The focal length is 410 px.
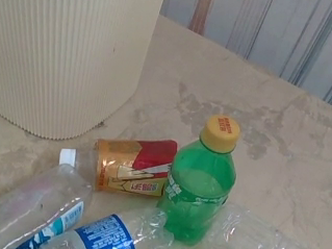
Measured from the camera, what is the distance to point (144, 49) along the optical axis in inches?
21.48

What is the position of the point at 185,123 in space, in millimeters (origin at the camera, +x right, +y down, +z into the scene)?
(28, -1, 578)

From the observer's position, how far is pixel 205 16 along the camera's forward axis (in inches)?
32.15

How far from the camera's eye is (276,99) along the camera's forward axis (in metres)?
0.67

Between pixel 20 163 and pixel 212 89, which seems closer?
pixel 20 163

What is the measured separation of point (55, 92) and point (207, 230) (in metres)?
0.22

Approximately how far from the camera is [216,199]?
36.9cm

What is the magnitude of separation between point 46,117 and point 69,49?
0.10 m

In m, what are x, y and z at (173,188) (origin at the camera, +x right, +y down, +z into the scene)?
(0.007, 0.060, 0.376)

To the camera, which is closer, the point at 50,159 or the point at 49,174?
the point at 49,174

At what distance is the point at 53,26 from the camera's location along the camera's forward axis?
15.15 inches

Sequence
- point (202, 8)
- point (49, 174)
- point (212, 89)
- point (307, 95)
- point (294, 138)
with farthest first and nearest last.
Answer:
1. point (202, 8)
2. point (307, 95)
3. point (212, 89)
4. point (294, 138)
5. point (49, 174)

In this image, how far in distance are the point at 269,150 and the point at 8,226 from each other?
0.37m

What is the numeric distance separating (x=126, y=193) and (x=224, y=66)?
34.4 cm

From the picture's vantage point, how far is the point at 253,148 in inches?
22.46

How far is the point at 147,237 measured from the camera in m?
0.37

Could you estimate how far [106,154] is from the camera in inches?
16.90

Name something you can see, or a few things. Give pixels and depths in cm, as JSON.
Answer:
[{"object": "green bottle", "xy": [195, 192], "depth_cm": 36.4}]
